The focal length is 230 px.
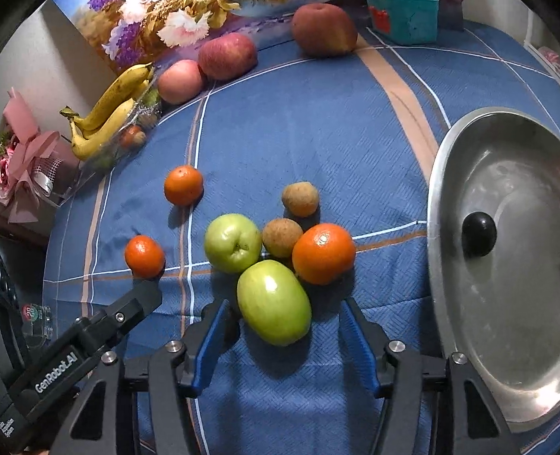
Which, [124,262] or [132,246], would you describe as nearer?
[132,246]

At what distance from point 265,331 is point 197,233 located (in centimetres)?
11.1

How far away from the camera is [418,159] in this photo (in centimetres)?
14.0

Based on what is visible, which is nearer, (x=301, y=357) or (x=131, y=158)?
(x=301, y=357)

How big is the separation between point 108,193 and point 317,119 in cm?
32.5

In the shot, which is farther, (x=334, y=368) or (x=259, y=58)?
(x=259, y=58)

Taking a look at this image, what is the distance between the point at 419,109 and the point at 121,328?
0.264 m

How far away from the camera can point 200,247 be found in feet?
0.603

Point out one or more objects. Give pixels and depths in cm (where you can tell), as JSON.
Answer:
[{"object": "teal box", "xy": [402, 13]}, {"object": "pink bouquet", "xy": [23, 155]}, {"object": "steel bowl", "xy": [507, 322]}, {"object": "large green fruit", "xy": [273, 302], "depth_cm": 11.4}, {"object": "glass mug", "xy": [36, 318]}, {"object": "flower painting", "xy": [179, 21]}]

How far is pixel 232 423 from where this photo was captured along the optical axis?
12.4cm

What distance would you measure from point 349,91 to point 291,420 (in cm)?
27.3

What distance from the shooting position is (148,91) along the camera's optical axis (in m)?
0.256

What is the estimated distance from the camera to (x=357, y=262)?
13.7 centimetres

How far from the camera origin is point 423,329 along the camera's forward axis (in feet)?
0.355

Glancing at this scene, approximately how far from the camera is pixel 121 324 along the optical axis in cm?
9.6

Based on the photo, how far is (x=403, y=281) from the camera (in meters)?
0.122

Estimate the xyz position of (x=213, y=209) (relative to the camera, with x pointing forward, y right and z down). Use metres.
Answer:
(0.192, -0.058, -0.016)

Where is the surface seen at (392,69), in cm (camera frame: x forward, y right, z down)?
(17.4, 11.4, -16.7)
